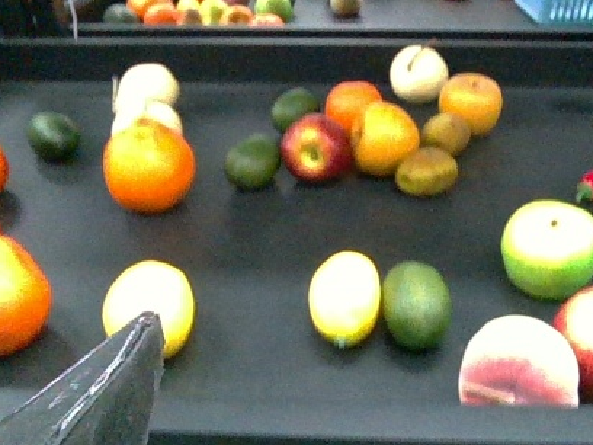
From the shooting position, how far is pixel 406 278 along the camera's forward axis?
465 mm

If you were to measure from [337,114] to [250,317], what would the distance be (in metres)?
0.356

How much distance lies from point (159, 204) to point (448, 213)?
0.314 meters

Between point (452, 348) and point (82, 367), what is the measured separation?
0.407 m

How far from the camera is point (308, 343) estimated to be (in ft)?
1.540

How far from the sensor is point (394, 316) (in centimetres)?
44.8

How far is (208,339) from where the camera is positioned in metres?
0.478

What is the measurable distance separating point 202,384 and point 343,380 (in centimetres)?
10.4

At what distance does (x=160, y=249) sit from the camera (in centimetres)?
59.8

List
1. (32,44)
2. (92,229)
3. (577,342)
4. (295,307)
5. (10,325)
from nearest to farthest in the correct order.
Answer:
(577,342)
(10,325)
(295,307)
(92,229)
(32,44)

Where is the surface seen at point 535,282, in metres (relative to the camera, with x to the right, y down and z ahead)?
(0.206, 0.052, 0.483)

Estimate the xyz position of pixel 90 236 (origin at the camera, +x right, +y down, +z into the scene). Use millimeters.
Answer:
(-213, 14, 622)

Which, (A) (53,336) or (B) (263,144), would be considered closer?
(A) (53,336)

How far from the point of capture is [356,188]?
677 millimetres

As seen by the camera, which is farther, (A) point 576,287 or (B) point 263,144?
(B) point 263,144

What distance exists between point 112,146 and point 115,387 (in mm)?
587

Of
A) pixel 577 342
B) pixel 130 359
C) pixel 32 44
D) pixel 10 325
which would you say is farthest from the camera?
pixel 32 44

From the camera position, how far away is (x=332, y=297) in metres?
0.455

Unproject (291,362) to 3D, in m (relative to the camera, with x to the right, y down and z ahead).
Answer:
(-0.003, 0.108, 0.452)

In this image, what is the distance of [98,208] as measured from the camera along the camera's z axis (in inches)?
26.23

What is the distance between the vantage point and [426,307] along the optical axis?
1.445 feet

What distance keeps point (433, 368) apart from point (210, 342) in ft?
0.584
